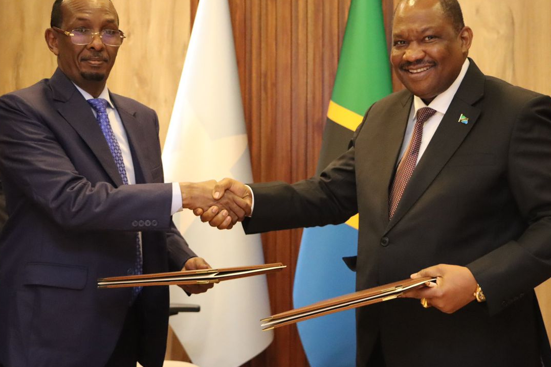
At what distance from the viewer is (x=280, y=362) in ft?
12.1

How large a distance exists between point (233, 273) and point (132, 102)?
891mm

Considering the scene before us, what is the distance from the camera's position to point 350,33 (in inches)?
130

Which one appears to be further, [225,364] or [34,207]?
[225,364]

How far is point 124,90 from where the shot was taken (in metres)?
3.66

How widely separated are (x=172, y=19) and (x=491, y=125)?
222 cm

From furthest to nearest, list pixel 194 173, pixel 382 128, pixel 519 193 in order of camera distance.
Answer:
1. pixel 194 173
2. pixel 382 128
3. pixel 519 193

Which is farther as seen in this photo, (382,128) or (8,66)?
(8,66)

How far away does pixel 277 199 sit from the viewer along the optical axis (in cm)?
233

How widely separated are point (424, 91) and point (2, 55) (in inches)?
102

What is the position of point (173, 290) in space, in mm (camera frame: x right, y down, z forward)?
(-507, 531, 3318)

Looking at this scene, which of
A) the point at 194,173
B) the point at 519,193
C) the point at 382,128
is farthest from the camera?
the point at 194,173

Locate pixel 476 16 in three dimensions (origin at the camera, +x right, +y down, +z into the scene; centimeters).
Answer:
(105, -88, 346)

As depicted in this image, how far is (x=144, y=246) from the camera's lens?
7.22ft

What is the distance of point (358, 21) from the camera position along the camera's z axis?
327 centimetres

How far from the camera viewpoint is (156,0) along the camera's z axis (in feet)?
11.9

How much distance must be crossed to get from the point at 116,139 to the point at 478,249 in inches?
47.2

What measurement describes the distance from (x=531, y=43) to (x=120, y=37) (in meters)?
2.19

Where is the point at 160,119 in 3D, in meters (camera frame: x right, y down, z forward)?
(-0.63, -0.35, 3.68)

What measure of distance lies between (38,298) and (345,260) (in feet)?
3.07

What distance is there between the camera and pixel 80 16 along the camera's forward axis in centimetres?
220

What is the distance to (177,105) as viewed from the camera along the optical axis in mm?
3291

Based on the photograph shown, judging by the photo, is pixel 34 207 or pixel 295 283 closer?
pixel 34 207
